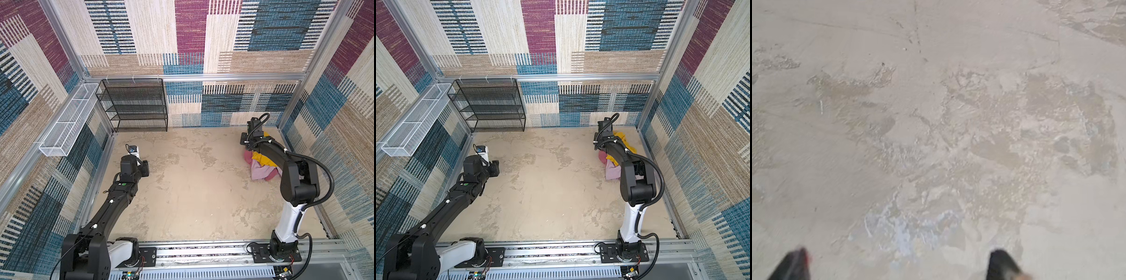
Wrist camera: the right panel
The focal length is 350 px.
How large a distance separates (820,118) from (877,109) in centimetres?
4.6

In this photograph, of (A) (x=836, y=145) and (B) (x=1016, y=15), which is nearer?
(A) (x=836, y=145)

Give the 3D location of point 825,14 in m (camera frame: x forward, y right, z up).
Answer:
(0.310, -0.109, 0.112)

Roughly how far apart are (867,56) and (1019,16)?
0.154 m

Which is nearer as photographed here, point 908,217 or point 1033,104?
point 908,217

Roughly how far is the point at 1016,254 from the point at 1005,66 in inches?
5.68

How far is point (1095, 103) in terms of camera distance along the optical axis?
0.317 metres

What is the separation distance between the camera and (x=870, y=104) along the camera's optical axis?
28.6 cm

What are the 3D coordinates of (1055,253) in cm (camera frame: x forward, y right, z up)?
(26.9, 7.6, -6.9)

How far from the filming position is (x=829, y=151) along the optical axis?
0.267m

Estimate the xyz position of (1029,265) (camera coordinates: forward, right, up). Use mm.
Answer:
(263, 58, -75)

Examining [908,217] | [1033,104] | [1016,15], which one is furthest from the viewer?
[1016,15]

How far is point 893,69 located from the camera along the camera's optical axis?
11.82 inches

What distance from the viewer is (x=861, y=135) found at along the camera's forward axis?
0.276 meters

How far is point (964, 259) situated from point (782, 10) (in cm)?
25.4

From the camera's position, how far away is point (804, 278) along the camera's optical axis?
0.316 ft

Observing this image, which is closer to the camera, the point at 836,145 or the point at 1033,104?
the point at 836,145

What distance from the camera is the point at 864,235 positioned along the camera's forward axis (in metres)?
0.252

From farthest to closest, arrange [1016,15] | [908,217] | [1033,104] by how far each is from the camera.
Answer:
[1016,15] > [1033,104] > [908,217]

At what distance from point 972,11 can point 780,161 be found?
217 millimetres

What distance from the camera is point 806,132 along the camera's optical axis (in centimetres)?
26.9

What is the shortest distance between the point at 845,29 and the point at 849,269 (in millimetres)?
187

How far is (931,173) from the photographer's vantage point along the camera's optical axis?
27.4 centimetres
